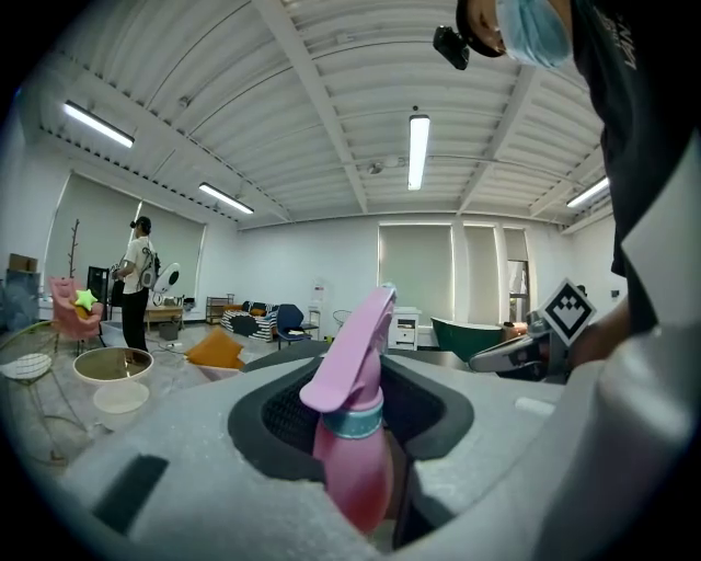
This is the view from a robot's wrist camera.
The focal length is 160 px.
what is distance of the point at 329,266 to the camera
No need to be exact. Roughly 360cm
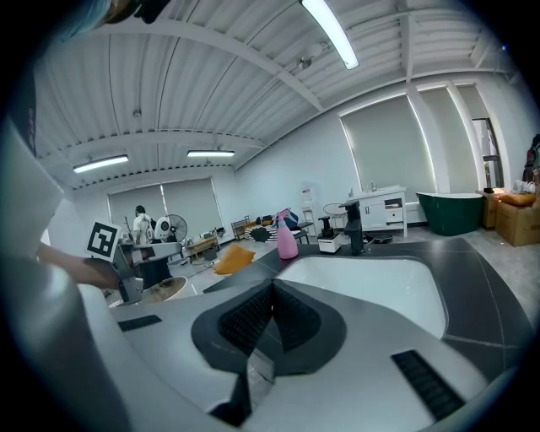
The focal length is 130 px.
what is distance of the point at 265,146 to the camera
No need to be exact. Roughly 350cm
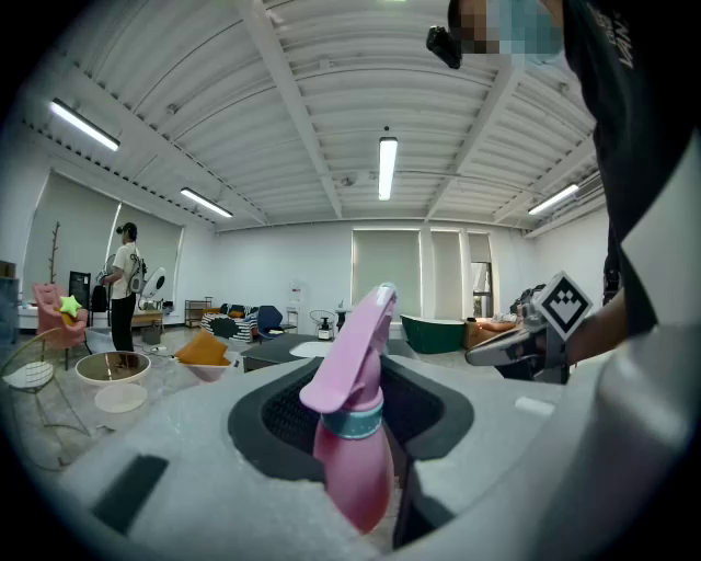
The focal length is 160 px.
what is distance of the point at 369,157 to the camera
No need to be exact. Roughly 203cm
